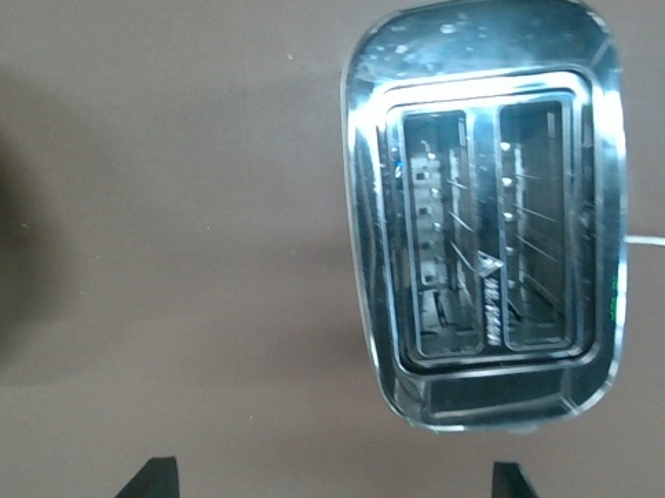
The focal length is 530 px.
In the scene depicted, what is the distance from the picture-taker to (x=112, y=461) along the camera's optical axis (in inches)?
22.02

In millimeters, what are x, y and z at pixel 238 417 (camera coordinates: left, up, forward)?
(94, -170, 536)

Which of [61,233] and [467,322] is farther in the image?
[61,233]

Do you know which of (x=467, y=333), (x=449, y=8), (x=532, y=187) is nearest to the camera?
(x=449, y=8)

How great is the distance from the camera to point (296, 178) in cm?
49.0

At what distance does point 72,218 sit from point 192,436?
24.3cm

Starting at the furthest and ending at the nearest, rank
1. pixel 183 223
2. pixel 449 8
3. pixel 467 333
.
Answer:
1. pixel 183 223
2. pixel 467 333
3. pixel 449 8

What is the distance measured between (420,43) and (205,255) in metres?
0.302

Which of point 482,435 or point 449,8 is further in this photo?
point 482,435

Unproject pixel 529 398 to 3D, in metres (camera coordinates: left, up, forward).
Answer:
(-0.120, -0.091, 0.310)

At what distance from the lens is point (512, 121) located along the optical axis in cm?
30.4

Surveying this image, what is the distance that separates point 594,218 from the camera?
0.294m

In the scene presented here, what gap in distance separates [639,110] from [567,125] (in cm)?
21.7

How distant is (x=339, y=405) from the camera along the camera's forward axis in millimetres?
523

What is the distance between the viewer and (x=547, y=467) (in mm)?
512

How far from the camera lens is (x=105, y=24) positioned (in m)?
0.486

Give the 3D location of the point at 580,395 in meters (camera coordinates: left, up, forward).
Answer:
(-0.150, -0.089, 0.307)

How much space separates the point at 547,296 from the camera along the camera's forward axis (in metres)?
0.345

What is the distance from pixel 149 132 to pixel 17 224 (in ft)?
0.519

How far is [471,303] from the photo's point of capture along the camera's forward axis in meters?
0.319

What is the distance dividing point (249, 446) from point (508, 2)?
0.458 metres

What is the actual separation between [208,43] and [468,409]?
37.2 centimetres

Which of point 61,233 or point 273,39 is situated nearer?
point 273,39
